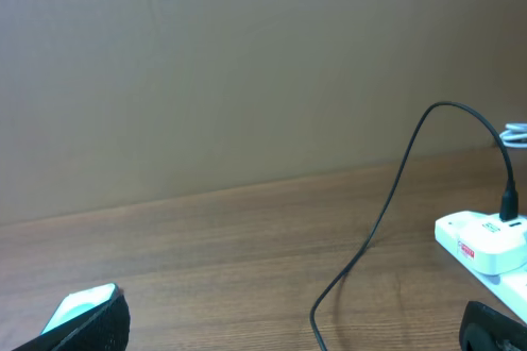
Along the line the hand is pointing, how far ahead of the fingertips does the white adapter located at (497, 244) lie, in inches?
6.9
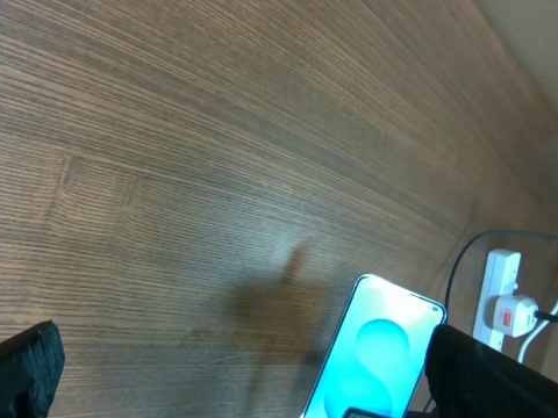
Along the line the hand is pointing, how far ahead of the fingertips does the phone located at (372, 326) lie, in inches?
5.7
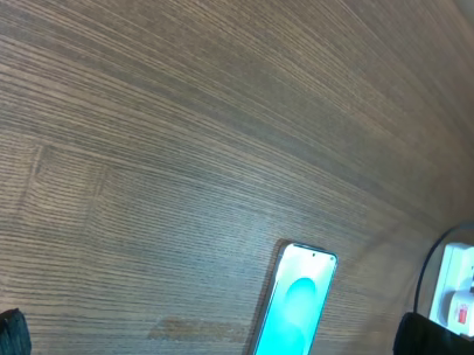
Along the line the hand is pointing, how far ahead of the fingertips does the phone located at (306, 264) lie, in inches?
7.7
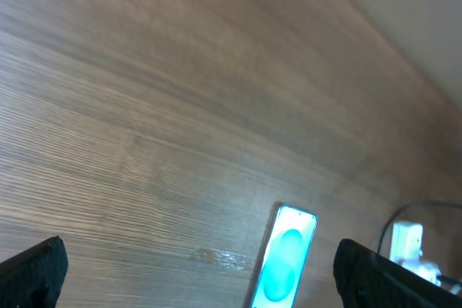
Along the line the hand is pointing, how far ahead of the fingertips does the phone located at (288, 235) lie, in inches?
7.7
